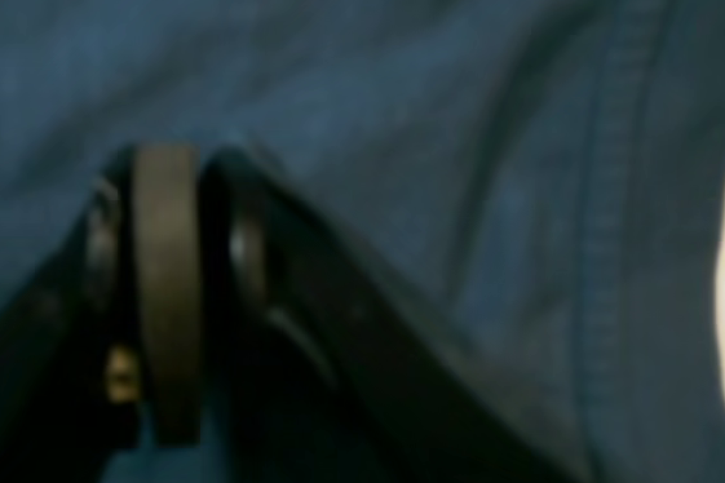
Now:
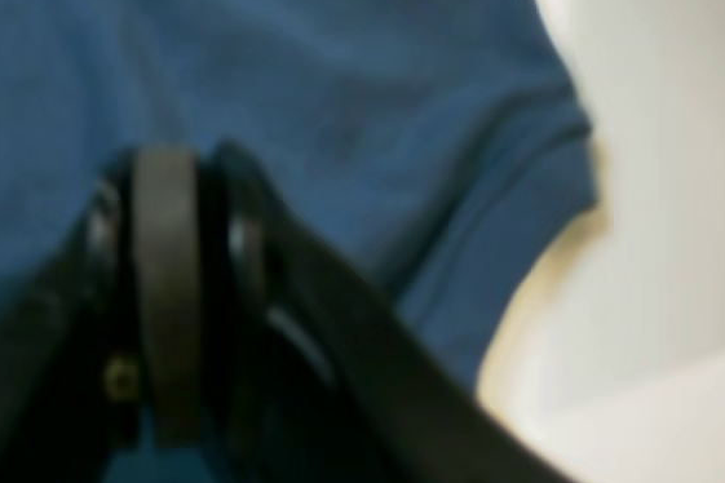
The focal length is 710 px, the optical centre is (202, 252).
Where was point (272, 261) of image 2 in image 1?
on the gripper
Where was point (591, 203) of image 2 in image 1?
out of view
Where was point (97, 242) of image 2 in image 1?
on the gripper
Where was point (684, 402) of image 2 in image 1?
out of view
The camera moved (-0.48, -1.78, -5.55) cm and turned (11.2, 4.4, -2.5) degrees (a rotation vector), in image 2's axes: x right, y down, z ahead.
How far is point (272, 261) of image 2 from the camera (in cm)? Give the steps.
Match in image 1: it moves with the camera, so can't triangulate
Depth by eye ≈ 8.9 cm
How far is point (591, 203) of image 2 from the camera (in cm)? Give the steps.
Match in image 1: out of view, so can't triangulate
Depth by eye ≈ 20.6 cm
